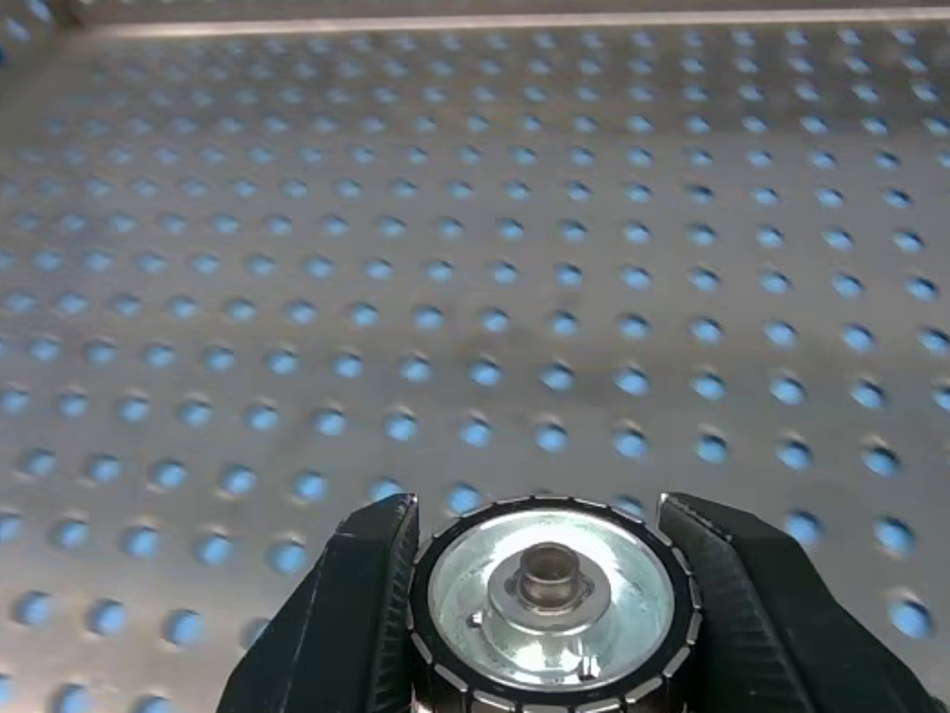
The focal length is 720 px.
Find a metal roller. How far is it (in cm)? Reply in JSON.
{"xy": [557, 612], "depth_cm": 8.2}
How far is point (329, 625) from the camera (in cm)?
6.8
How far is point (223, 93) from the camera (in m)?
0.244
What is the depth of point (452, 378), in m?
0.165
